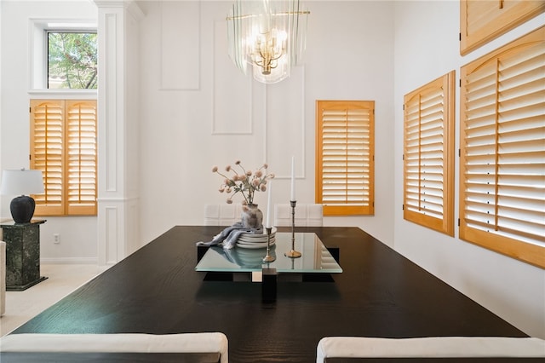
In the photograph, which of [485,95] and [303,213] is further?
[303,213]

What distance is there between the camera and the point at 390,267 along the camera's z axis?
1.60m

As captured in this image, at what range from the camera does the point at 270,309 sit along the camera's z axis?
1.11m

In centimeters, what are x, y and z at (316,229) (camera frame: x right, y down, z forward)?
(34, 37, 262)

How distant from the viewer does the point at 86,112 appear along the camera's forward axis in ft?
13.3

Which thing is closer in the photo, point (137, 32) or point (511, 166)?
point (511, 166)

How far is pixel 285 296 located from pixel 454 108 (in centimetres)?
218

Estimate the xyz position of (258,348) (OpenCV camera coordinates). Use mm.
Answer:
(-36, 429, 863)

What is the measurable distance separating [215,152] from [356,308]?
307cm

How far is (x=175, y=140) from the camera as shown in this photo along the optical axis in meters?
3.95

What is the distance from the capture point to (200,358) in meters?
0.54

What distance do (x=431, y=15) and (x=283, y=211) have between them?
221cm

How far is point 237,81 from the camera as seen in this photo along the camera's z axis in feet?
12.9

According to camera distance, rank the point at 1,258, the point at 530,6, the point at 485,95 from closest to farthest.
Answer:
the point at 530,6, the point at 485,95, the point at 1,258

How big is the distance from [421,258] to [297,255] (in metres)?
2.13

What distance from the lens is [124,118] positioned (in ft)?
11.9

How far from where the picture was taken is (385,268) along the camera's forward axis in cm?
158

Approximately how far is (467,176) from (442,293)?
4.92ft

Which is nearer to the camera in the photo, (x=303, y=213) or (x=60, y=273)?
(x=303, y=213)

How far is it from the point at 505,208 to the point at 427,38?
184cm

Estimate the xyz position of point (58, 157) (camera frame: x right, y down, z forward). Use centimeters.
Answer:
(-258, -29, 405)

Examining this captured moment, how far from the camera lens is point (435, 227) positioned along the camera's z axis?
9.53 feet

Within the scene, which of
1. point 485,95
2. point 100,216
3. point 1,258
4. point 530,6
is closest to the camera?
point 530,6
